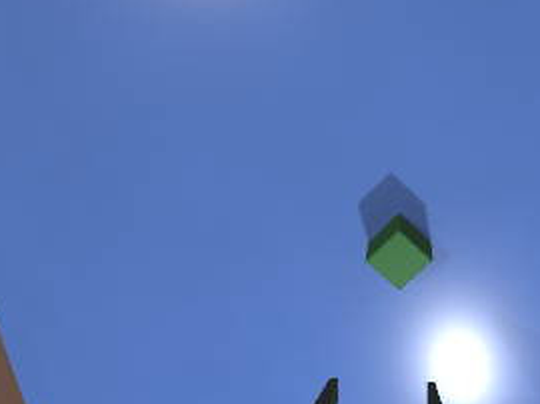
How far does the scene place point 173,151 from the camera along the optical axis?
27.1cm

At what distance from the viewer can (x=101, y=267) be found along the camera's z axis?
30.3 centimetres

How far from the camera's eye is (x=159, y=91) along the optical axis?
26.3 centimetres

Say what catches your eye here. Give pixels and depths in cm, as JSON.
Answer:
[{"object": "block", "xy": [399, 251], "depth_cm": 23.7}]

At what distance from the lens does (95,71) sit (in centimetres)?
26.7

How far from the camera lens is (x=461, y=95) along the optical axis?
228mm
